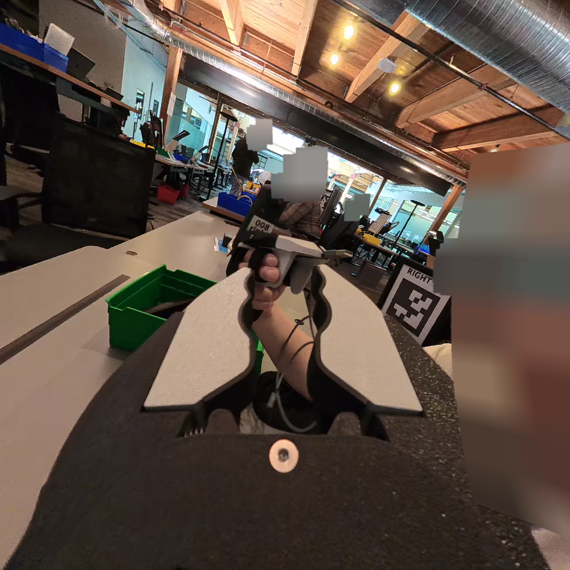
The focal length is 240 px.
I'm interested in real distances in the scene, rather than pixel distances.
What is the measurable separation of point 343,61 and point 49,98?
15.235 ft

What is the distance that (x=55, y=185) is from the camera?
1262mm

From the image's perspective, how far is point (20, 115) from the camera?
195.8 cm

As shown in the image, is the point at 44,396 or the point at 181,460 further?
the point at 44,396

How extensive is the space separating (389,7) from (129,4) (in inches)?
172.16

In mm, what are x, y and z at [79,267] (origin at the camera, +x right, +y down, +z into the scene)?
(-532, -45, 634)

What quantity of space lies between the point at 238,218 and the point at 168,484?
78.62 inches

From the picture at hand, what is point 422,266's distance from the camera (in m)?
0.82

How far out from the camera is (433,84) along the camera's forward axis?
412.4 cm

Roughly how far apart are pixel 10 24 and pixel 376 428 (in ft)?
9.10

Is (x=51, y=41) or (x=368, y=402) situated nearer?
(x=368, y=402)

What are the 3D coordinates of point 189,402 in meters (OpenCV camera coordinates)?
(-0.024, 0.030, 0.063)

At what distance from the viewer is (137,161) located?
4.642 ft

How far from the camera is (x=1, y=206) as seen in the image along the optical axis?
187.3cm

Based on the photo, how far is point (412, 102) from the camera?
494.0 centimetres

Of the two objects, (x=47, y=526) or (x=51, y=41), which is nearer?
(x=47, y=526)

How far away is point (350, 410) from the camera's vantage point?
0.07m

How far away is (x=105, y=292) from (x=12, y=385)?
279 millimetres

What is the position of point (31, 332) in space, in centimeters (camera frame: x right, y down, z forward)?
(-43.3, 8.1, 42.0)

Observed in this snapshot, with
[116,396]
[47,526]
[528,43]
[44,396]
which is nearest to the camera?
[47,526]

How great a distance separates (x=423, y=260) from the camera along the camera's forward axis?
13.902 ft

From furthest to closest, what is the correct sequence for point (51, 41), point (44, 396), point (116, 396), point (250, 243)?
1. point (51, 41)
2. point (44, 396)
3. point (250, 243)
4. point (116, 396)

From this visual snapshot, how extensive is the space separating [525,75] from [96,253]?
3345 mm
